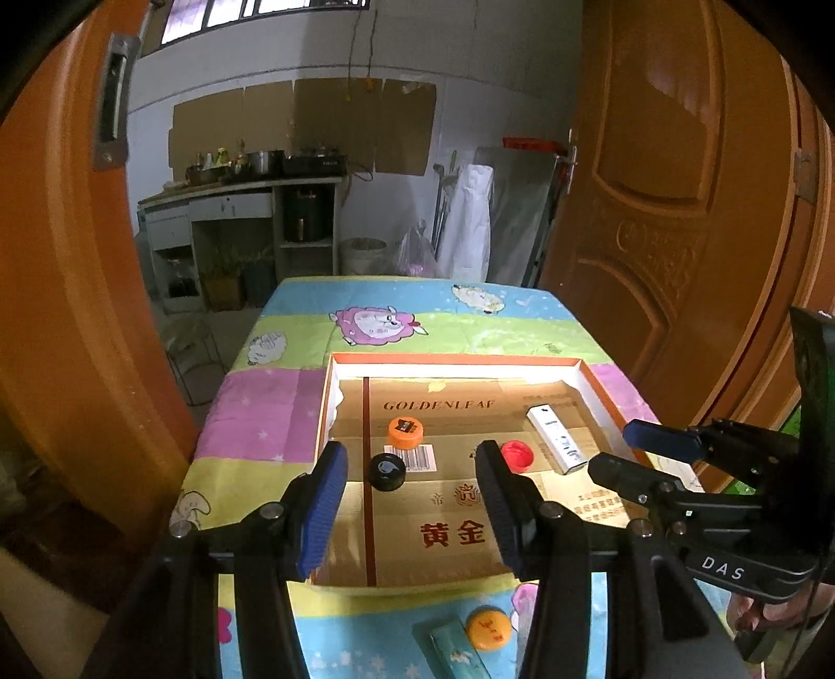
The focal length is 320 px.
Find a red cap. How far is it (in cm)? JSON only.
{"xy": [518, 456], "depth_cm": 26.0}
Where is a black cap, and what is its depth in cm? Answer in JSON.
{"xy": [388, 471], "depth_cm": 23.1}
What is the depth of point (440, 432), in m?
0.289
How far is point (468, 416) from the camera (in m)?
0.310
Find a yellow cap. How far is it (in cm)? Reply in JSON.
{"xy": [488, 628], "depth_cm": 14.8}
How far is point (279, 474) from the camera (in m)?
0.236
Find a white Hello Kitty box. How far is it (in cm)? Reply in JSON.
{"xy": [555, 440], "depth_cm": 27.5}
